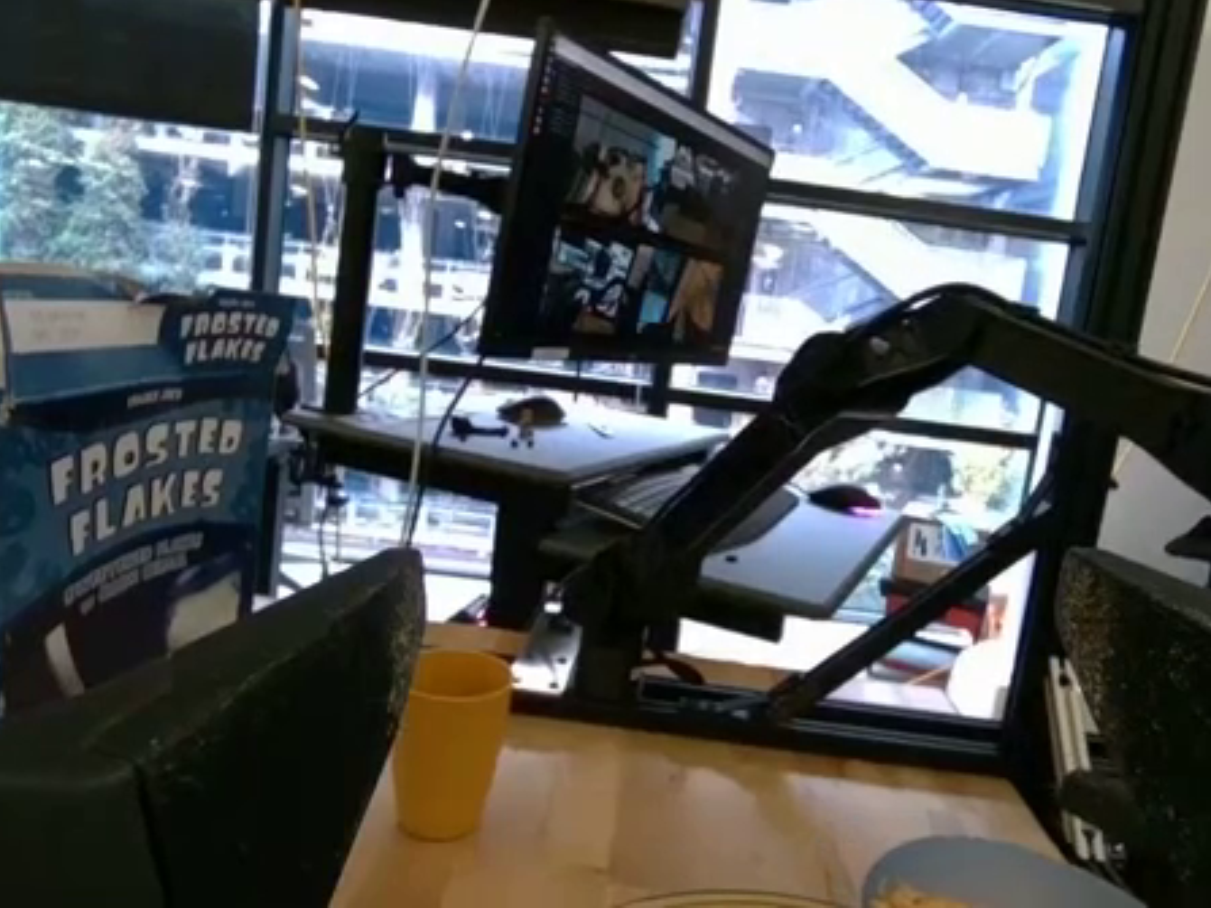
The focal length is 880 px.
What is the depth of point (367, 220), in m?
1.214
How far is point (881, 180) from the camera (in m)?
3.279
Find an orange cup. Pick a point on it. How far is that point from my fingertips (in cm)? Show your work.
Where the fingertips would meet: at (737, 583), depth ~ 11.0 cm
Orange cup: at (459, 703), depth ~ 54.2 cm
Forward = object depth - fingertip depth = 54.2 - 11.0 = 43.2 cm
Right of the fingertips ~ -13.2 cm
Down from the fingertips ~ 15.0 cm
Total distance = sqrt(forward**2 + right**2 + down**2) = sqrt(43.2**2 + (-13.2)**2 + 15.0**2) = 47.6 cm
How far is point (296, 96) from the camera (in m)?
2.986
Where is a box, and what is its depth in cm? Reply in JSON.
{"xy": [31, 410], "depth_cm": 31.2}
